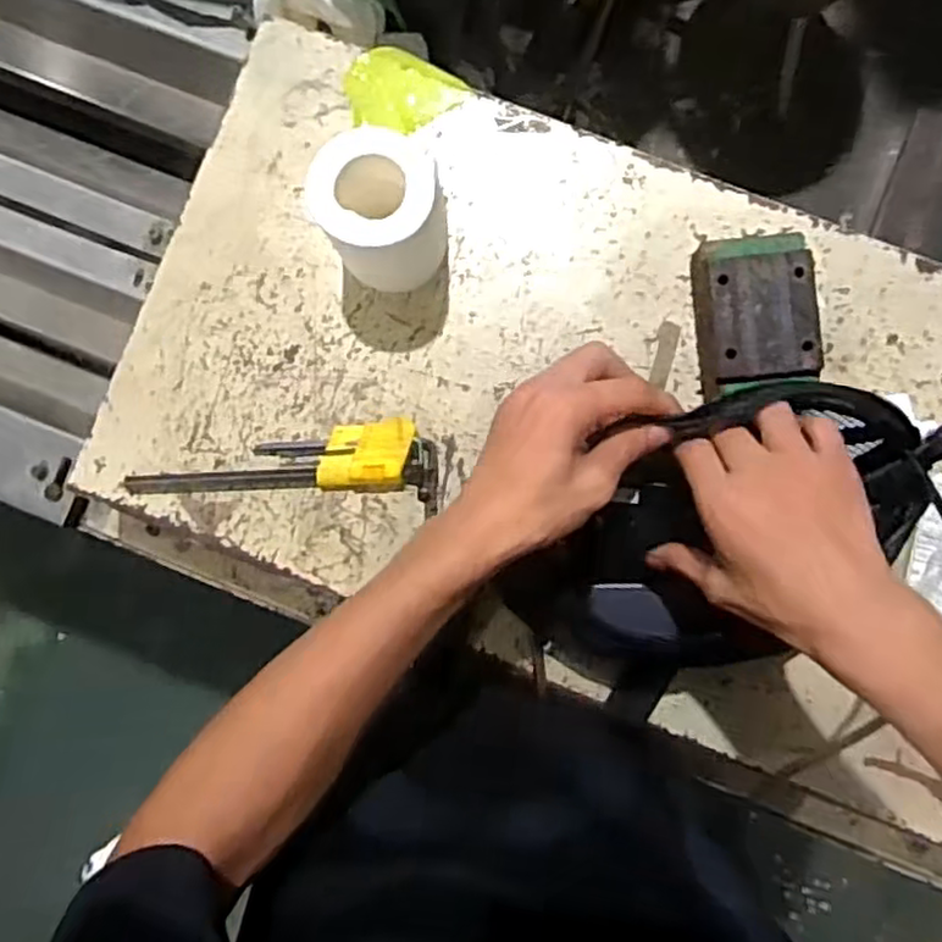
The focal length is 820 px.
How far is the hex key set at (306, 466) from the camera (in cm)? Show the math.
Edge pixels: (123, 480), (438, 504)
Real size ≈ 22.6 cm
Size in pixels = √((438 - 123)² + (504 - 480)²) = 316 px
Depth = focal length × real size / size in pixels = 820 × 22.6 / 316 = 58.6 cm
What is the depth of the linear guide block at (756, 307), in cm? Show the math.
Edge pixels: (756, 236), (756, 383)
Real size ≈ 10.2 cm
Size in pixels = 383 - 236 = 147 px
Depth = focal length × real size / size in pixels = 820 × 10.2 / 147 = 56.9 cm
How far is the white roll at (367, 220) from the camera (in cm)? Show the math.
Edge pixels: (377, 127), (378, 291)
Real size ≈ 11.0 cm
Size in pixels = √((378 - 377)² + (291 - 127)²) = 164 px
Depth = focal length × real size / size in pixels = 820 × 11.0 / 164 = 55.0 cm
